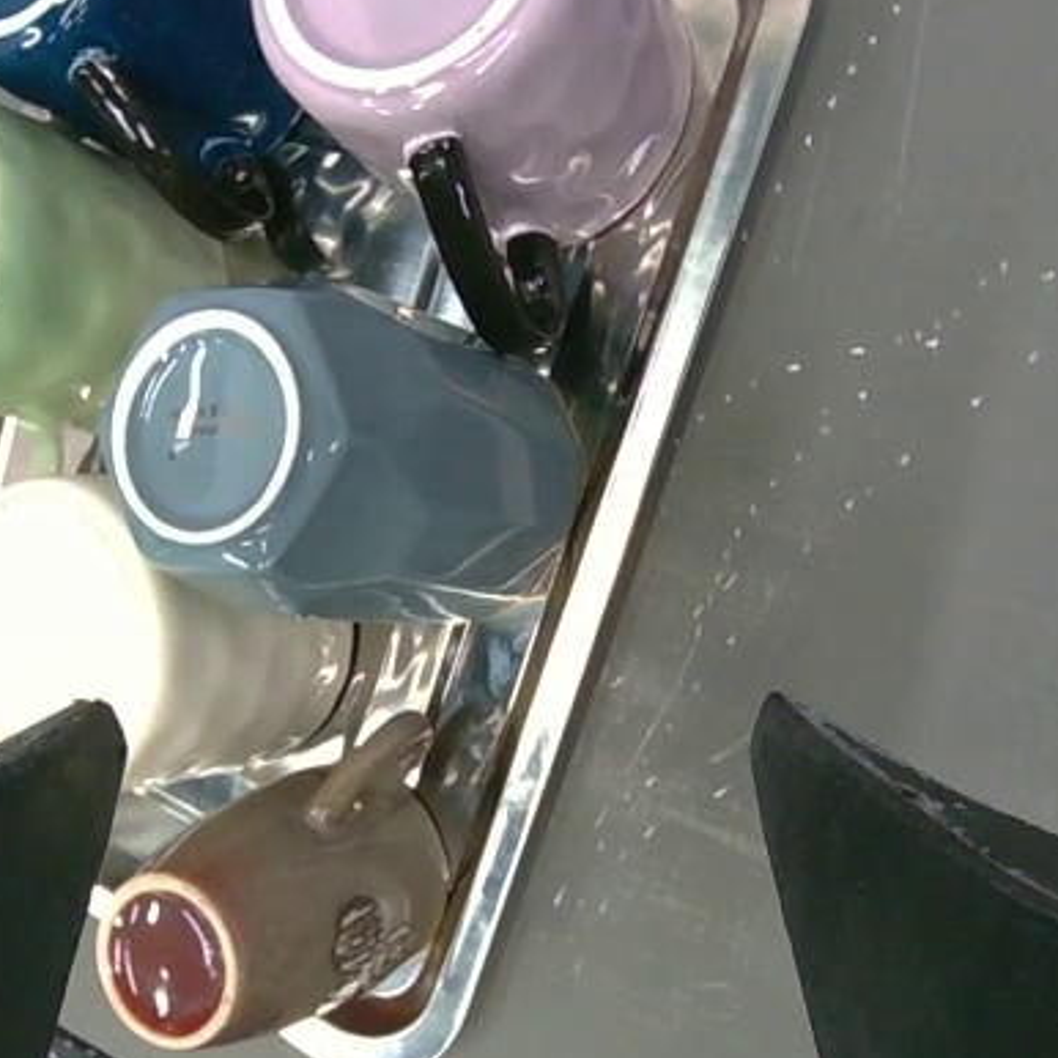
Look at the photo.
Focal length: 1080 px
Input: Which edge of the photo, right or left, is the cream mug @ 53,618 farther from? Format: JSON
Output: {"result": "right"}
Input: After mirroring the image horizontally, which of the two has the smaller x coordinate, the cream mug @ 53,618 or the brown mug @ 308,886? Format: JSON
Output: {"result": "the brown mug"}
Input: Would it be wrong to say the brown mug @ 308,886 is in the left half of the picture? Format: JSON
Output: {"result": "no"}
